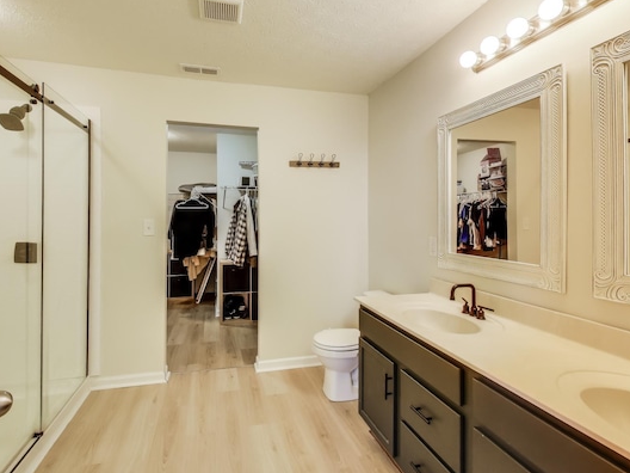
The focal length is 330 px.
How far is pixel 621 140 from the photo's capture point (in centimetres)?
122

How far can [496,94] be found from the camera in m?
1.72

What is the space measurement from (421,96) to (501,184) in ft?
3.08

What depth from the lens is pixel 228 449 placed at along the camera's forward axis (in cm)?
182

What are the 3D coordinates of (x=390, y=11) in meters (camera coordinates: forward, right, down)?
(1.86, 0.41, -1.23)

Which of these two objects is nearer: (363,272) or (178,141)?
(363,272)

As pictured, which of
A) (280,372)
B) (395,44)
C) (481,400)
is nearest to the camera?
(481,400)

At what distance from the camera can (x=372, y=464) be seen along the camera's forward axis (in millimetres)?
1752

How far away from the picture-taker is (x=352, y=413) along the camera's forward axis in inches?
87.2

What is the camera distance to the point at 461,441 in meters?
1.18

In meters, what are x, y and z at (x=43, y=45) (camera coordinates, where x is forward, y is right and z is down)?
(2.11, -1.77, -1.23)

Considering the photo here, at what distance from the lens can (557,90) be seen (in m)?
1.43

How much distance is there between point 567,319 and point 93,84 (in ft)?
10.5

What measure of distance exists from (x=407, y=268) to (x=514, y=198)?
97 centimetres

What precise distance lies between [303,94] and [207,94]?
80 cm

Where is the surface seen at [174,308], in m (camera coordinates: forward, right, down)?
(4.80, -2.07, 1.06)

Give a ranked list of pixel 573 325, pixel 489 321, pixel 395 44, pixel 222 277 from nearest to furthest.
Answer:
pixel 573 325, pixel 489 321, pixel 395 44, pixel 222 277

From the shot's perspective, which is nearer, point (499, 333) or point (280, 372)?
point (499, 333)

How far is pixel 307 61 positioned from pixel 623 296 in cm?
220

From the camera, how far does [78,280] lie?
229 centimetres

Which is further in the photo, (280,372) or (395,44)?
(280,372)

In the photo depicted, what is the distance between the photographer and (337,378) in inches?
93.7

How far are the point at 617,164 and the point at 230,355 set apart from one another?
118 inches
